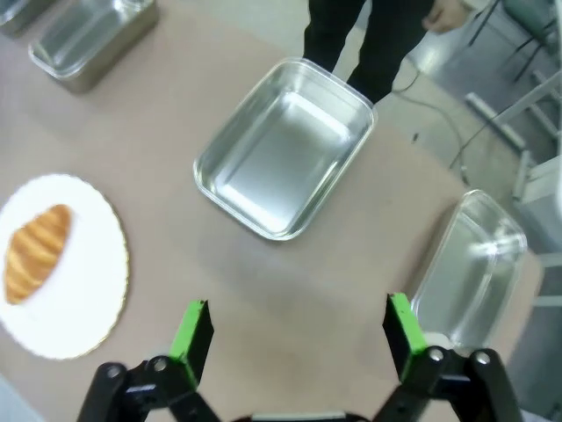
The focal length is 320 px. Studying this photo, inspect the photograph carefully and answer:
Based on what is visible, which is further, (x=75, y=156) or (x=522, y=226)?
(x=522, y=226)

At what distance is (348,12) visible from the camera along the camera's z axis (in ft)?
2.600

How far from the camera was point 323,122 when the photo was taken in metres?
0.367

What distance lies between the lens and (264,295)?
337 mm

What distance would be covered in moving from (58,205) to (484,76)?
2.154 m

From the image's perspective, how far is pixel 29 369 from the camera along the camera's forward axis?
285 mm

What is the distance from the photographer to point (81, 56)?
0.360 metres

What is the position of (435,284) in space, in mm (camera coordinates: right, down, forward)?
(191, 82, 355)

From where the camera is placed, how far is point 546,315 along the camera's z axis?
1.367 meters

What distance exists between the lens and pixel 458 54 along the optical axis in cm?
156.3

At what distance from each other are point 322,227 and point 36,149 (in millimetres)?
398

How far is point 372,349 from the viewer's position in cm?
33.7

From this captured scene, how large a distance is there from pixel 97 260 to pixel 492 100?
80.54 inches

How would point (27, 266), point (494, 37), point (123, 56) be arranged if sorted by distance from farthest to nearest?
point (494, 37) → point (123, 56) → point (27, 266)

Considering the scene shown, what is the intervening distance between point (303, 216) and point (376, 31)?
2.316 ft

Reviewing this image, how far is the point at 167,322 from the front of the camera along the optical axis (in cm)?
32.0

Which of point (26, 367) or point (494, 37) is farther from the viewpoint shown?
point (494, 37)

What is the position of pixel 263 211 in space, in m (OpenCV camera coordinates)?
(-0.020, -0.007, 0.349)

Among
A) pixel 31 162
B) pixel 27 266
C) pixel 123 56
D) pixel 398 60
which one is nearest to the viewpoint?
pixel 27 266

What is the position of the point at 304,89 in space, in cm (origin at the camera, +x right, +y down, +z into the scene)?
(2.7, -15.2, 35.4)

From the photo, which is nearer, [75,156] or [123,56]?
[75,156]

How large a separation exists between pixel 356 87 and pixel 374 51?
0.740ft

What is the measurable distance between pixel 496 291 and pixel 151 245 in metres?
0.424
